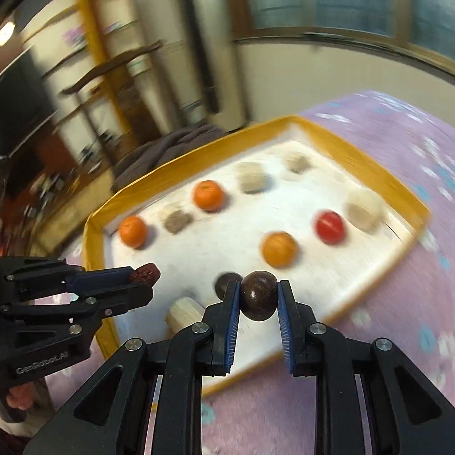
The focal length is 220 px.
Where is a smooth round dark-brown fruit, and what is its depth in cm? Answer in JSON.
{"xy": [258, 290], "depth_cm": 11.0}
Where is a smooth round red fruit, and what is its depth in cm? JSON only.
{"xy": [329, 224], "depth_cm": 18.7}
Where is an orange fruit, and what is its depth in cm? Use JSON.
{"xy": [132, 231], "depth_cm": 20.3}
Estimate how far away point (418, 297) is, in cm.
15.5
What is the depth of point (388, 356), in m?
0.056
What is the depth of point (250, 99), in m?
1.765
